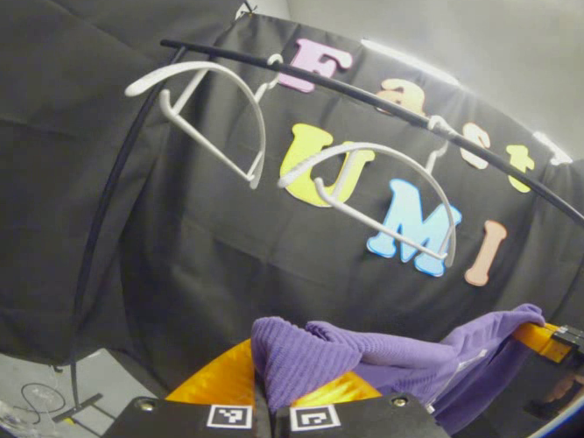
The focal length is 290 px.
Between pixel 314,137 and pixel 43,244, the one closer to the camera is pixel 43,244.
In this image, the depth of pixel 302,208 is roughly 39 inches.
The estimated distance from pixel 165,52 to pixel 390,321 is 57 inches.
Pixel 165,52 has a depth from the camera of 32 inches.
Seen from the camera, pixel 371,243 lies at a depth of 38 inches.
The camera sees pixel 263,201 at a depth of 39 inches.
